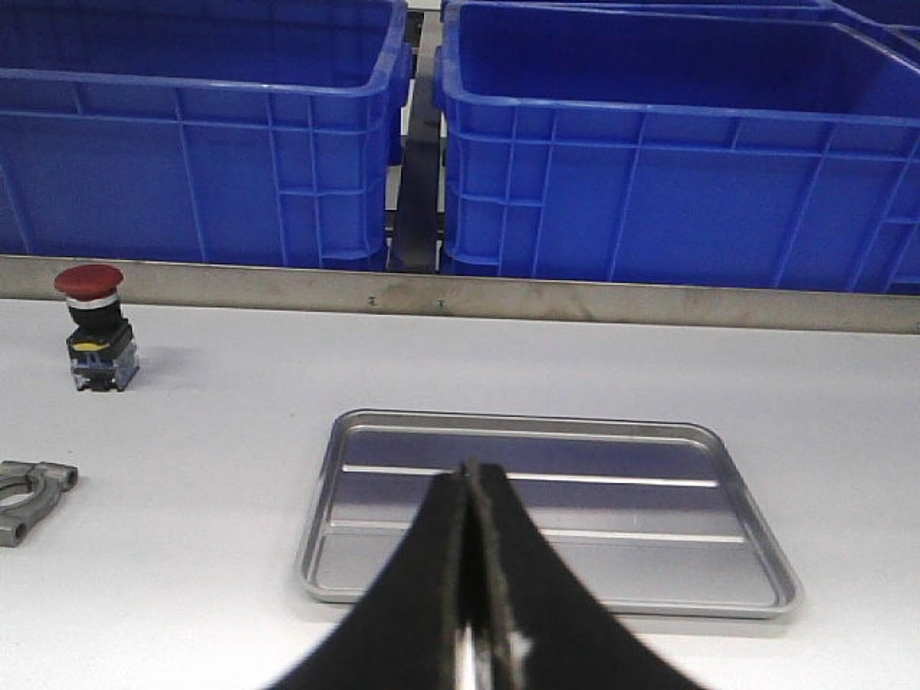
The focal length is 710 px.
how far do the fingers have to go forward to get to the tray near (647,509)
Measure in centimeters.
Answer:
The fingertips would come level with the tray near (647,509) after a forward move of 23.1cm.
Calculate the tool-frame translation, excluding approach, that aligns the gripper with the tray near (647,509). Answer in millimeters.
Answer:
Aligning the claw with the tray near (647,509) in the gripper's frame takes 100mm to the right and 157mm down.
